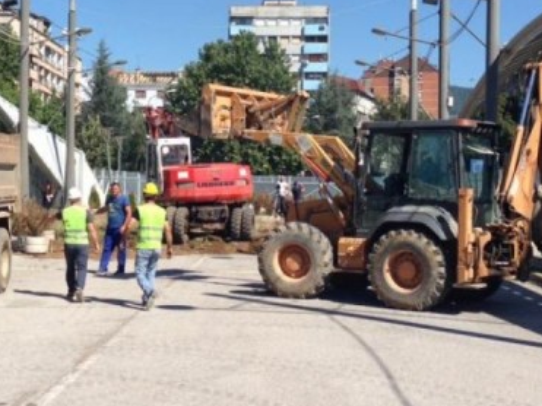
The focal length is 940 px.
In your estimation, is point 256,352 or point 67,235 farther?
point 67,235

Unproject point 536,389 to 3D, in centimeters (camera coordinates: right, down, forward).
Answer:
(233, 163, 844)

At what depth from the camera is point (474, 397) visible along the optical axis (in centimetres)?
802

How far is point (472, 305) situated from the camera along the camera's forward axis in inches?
577

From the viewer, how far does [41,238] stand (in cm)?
2284

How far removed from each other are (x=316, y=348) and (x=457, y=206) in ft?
13.8

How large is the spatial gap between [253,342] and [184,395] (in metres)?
2.82

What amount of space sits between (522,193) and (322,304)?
349cm

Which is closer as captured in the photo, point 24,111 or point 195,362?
point 195,362

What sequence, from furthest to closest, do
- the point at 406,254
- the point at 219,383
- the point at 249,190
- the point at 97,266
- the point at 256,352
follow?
the point at 249,190 → the point at 97,266 → the point at 406,254 → the point at 256,352 → the point at 219,383

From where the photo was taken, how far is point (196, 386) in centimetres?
821

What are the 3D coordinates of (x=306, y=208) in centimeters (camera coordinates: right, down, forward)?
(57, 8, 1551)

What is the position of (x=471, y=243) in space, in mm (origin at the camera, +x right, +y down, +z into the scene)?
(2772, 554, 13210)

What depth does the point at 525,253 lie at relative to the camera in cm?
1424

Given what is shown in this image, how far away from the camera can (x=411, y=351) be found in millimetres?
10235

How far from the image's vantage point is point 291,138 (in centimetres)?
1553

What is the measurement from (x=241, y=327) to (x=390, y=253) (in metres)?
2.89

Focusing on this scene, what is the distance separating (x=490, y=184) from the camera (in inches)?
563

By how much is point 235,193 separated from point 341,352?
1637 centimetres

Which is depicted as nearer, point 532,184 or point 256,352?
point 256,352

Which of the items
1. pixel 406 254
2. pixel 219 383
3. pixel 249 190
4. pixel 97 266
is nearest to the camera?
pixel 219 383

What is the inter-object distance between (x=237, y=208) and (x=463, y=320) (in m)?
14.2

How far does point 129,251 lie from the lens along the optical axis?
935 inches
